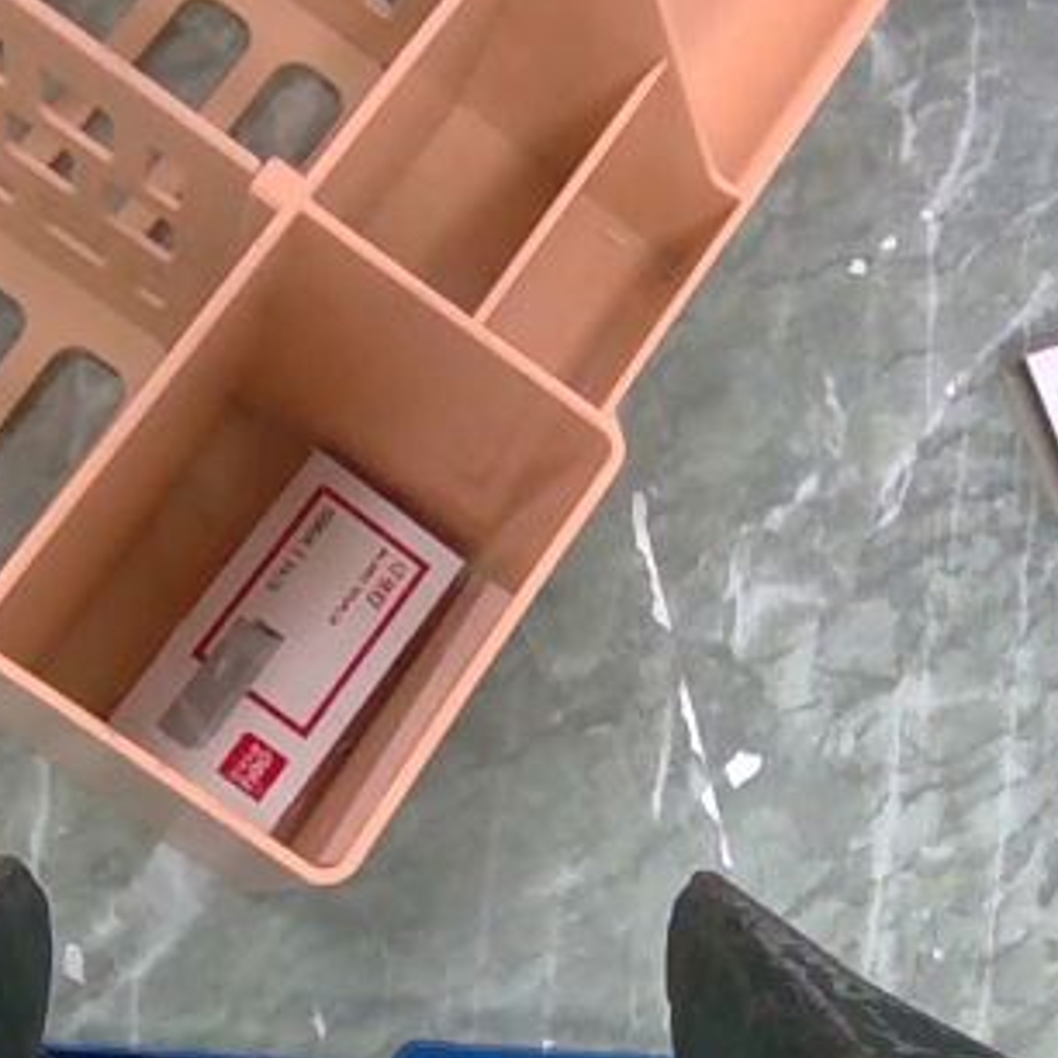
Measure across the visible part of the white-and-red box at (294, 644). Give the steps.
True size ≈ 3.8 cm
Opposite edges: (213, 584), (371, 701)
Size in the image = √((371 − 213)² + (701 − 584)²) = 197 px
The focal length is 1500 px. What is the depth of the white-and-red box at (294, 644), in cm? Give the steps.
Depth = focal length × true size ÷ size in the image = 1500 × 3.8 ÷ 197 = 28.9 cm
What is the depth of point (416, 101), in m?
0.259
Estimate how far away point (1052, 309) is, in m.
0.356
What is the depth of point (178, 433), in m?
0.258
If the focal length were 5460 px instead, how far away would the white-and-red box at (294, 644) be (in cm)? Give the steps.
Depth = focal length × true size ÷ size in the image = 5460 × 3.8 ÷ 197 = 105.3 cm
